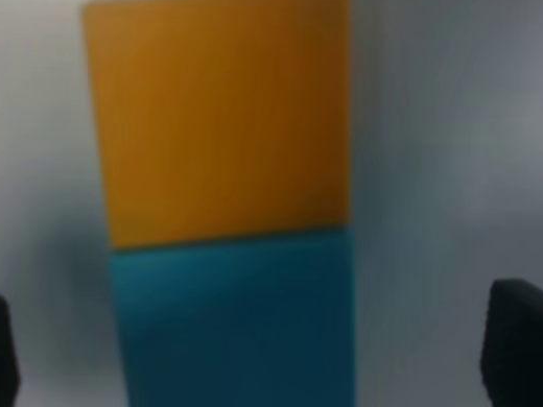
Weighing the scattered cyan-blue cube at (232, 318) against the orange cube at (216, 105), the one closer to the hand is the scattered cyan-blue cube.
